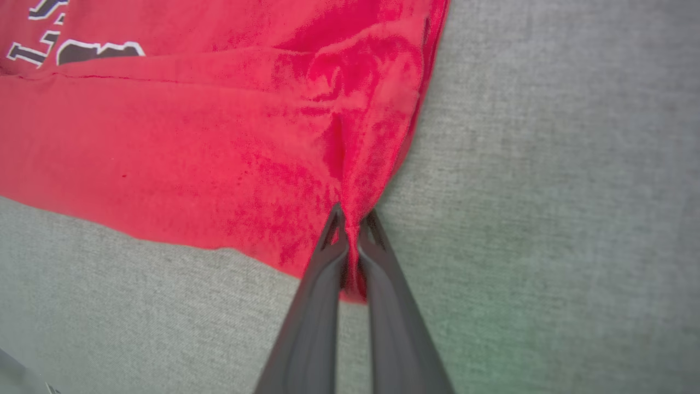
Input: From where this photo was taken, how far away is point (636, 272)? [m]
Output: 0.079 m from the camera.
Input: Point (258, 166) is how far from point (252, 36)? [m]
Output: 0.057 m
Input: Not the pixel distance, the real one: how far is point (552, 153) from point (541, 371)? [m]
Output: Around 0.073 m, point to point.
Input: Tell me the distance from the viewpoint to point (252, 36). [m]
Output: That's 0.114 m.
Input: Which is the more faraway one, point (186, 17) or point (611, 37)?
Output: That's point (186, 17).
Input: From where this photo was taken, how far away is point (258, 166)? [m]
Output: Depth: 0.113 m.
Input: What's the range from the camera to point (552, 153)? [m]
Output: Approximately 0.085 m.
